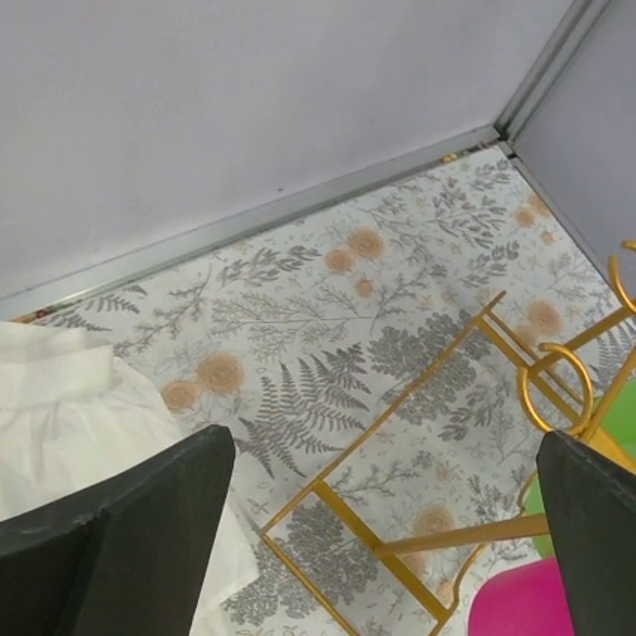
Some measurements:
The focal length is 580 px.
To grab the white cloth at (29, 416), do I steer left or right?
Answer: Left
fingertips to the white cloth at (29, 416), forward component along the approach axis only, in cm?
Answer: 15.0 cm
